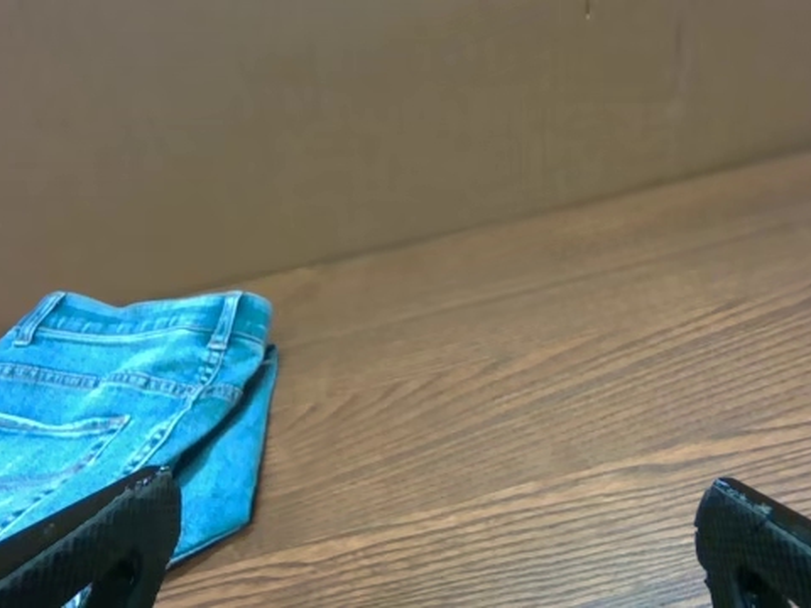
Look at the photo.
sideways offset of the denim from fingertips	Left by 227mm.
the waistband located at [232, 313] from gripper fingertips	350mm.
end effector to the denim axial	239mm.
